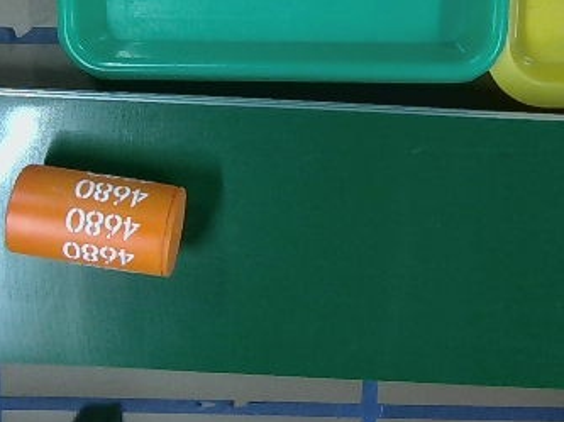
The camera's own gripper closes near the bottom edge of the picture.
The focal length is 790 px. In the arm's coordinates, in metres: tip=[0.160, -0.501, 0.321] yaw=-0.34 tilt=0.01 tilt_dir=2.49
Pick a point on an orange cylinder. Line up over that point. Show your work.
Orange cylinder: pixel (102, 221)
Where the gripper would land: (329, 190)
Error right in the image ≈ -0.112 m
Error up in the image ≈ -0.009 m
Image right, in the arm's axes = (cos(yaw), sin(yaw)) = (cos(-0.34), sin(-0.34)) = (0.943, -0.333)
Image up, in the arm's axes = (-sin(yaw), cos(yaw)) = (0.333, 0.943)
Move = error right × image right + error up × image up = -0.112 × (0.943, -0.333) + (-0.009) × (0.333, 0.943) = (-0.109, 0.029) m
Goal = tip + move = (0.160, -0.501) + (-0.109, 0.029) = (0.051, -0.472) m
Distance to move = √((-0.109)² + 0.029²) = 0.113 m
Lined up already (within 0.02 m)? 0.113 ≥ 0.02, so no
